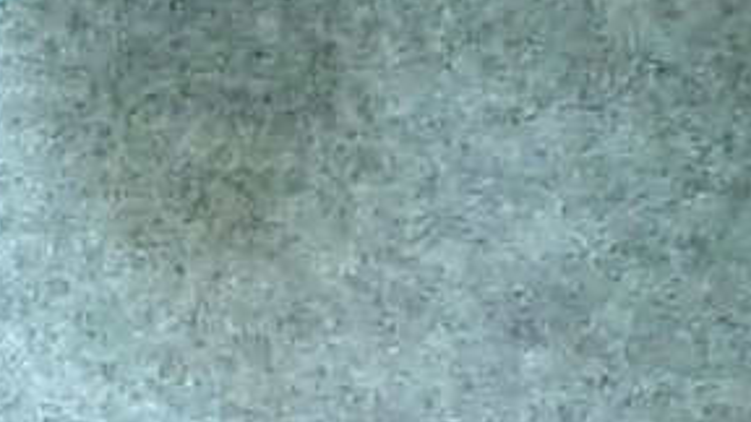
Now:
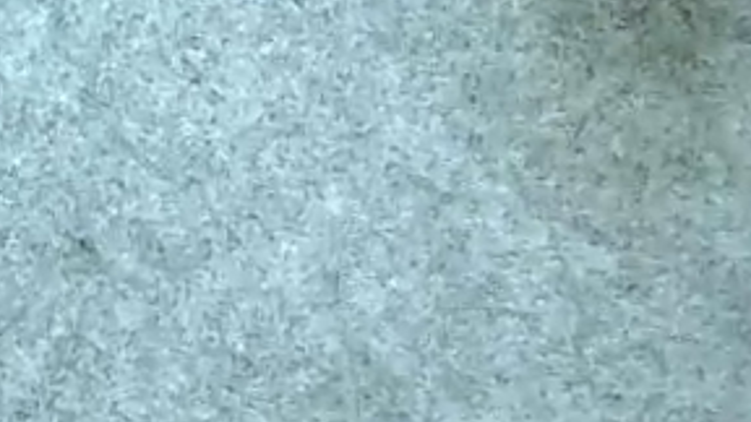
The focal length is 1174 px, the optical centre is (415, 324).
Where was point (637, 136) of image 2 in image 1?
[245, 312]
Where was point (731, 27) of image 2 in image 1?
[282, 182]
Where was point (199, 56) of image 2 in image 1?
out of view
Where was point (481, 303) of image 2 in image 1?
out of view
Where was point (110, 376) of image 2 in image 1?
out of view
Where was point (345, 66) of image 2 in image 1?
out of view
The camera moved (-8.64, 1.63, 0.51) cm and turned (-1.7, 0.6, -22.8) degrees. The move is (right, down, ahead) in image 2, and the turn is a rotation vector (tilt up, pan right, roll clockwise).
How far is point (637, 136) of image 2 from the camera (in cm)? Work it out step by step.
Same point in image 1: (245, 312)
Lens distortion: small
With the camera's turn undone = (245, 312) rotated by (1.7, -0.6, 22.8) degrees = (257, 210)
Shift in x = 257 - 637 = -380 px
Pixels from centre = 257 - 415 = -158 px
Depth = (focal length * move right - pixels from centre * move ahead) / shift = (1174 * (-8.64) - (-158) * 0.51) / (-380) = (-10143.36 - (-80.58)) / (-380) = -10062.78 / (-380) = 26.5 cm
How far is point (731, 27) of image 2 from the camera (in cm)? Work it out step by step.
Same point in image 1: (282, 182)
Lens distortion: small
With the camera's turn undone = (282, 182) rotated by (1.7, -0.6, 22.8) degrees = (342, 104)
Shift in x = 342 - 731 = -389 px
Pixels from centre = 342 - 415 = -73 px
Depth = (focal length * move right - pixels from centre * move ahead) / shift = (1174 * (-8.64) - (-73) * 0.51) / (-389) = (-10143.36 - (-37.23)) / (-389) = -10106.13 / (-389) = 26.0 cm
